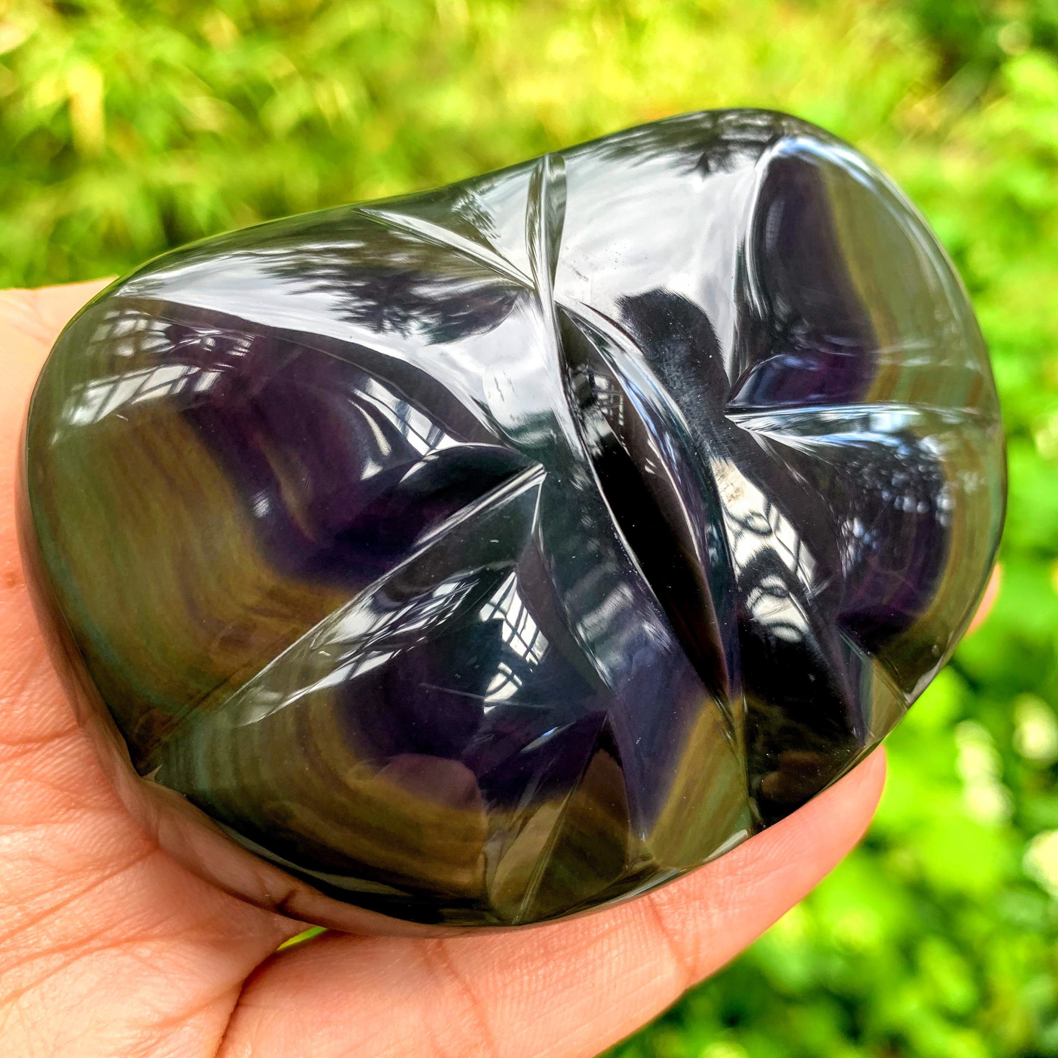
What's the grasp width for the rainbow obsidian specimen in mm?
69 mm
